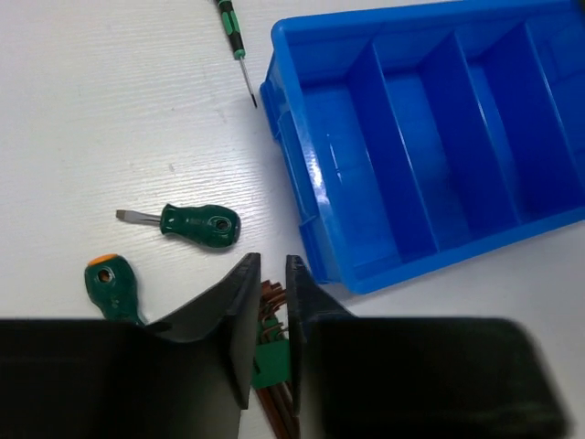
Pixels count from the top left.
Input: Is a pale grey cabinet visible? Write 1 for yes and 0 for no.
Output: 0
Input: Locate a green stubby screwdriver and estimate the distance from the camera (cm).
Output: (196, 222), 27.2 centimetres
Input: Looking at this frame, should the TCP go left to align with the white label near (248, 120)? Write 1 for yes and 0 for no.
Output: I can't find the white label in this picture.
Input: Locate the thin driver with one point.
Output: (236, 46)
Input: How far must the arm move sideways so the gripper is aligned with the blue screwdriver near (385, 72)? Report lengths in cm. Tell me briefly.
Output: There isn't a blue screwdriver in this view.
